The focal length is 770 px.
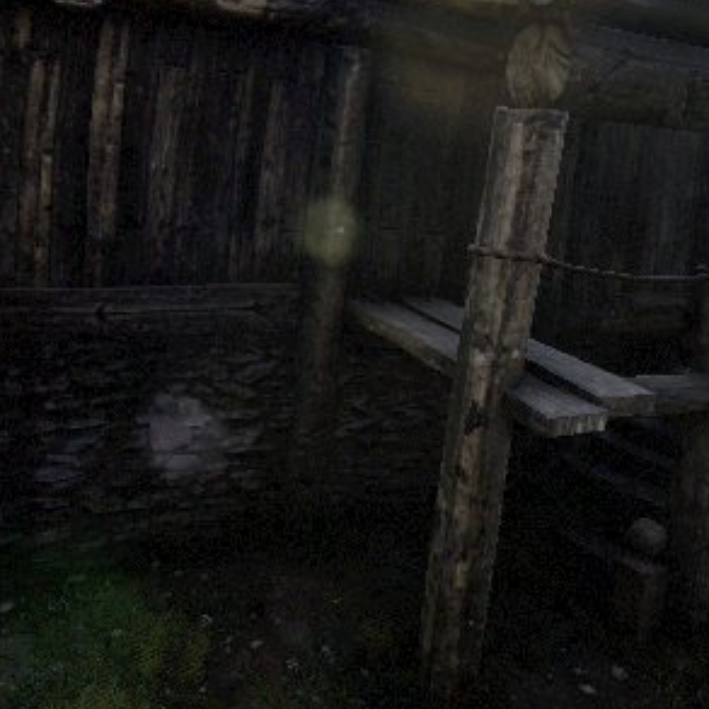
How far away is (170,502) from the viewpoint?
21.5 ft

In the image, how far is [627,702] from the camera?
6028mm

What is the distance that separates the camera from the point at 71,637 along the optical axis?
5.57 metres

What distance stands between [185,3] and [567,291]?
4853mm

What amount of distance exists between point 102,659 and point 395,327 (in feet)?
10.6

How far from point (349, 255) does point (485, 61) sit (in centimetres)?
216

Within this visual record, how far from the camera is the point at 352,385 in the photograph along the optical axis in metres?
7.26

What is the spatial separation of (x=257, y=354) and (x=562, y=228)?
3.37 metres

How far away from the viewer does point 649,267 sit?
8.94m

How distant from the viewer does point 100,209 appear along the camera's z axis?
5604 mm

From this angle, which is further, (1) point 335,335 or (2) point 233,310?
(1) point 335,335

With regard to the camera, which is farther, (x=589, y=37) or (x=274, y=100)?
(x=274, y=100)

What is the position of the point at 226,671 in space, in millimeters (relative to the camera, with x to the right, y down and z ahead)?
(-958, 2275, 5635)

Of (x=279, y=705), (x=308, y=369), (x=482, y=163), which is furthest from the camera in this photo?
(x=482, y=163)

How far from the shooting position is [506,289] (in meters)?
5.02

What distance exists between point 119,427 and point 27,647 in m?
1.74

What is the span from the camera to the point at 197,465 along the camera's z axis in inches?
259

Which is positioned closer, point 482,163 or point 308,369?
point 308,369

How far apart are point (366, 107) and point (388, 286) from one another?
1.62m

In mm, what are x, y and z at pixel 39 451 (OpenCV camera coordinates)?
(-2488, 750, 5867)

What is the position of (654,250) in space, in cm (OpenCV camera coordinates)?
(324, -118, 892)

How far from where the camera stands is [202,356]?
21.1 ft

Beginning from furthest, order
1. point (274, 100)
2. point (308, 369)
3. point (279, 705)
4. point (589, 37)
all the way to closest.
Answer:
point (308, 369), point (274, 100), point (279, 705), point (589, 37)
